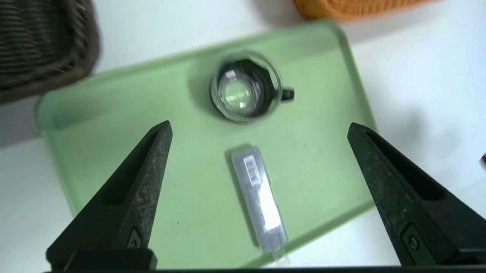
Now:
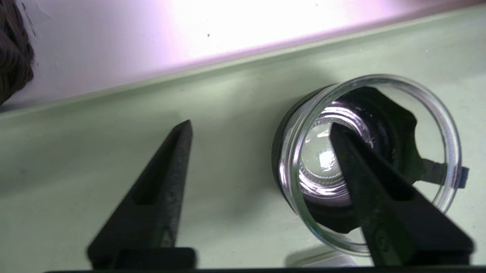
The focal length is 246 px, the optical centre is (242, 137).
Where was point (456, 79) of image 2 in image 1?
[297, 58]
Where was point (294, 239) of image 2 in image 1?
[228, 141]
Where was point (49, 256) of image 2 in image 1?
[97, 157]
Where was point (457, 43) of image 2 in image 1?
[294, 42]
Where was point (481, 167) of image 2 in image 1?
[317, 100]
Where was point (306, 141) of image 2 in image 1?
[226, 90]
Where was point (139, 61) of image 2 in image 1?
[140, 55]
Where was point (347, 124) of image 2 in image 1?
[245, 80]
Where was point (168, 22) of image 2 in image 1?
[153, 37]
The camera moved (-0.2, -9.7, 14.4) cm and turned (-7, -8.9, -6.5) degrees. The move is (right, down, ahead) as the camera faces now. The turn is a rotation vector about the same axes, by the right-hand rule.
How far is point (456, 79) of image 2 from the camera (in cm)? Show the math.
Match in image 1: (297, 58)
Lens distortion: small
With the camera's turn undone = (297, 58) rotated by (7, 8.9, 6.5) degrees = (354, 28)
Shift in x = 354 − 456 = -102 px
Pixels from centre = 354 − 242 = 112 px
Depth = (focal length × move right − pixels from centre × move ahead) ÷ shift = (246 × (-0.2) − 112 × 14.4) ÷ (-102) = (-49.2 − 1612.8) ÷ (-102) = -1662 ÷ (-102) = 16.3 cm
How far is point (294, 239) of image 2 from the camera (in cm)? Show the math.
Match in image 1: (228, 141)
Lens distortion: small
With the camera's turn undone = (228, 141) rotated by (7, 8.9, 6.5) degrees = (268, 111)
Shift in y = 111 − 239 = -128 px
Pixels from centre = 111 − 137 = -26 px
Depth = (focal length × move down − pixels from centre × move ahead) ÷ shift = (246 × (-9.7) − (-26) × 14.4) ÷ (-128) = (-2386.2 − (-374.4)) ÷ (-128) = -2011.8 ÷ (-128) = 15.7 cm
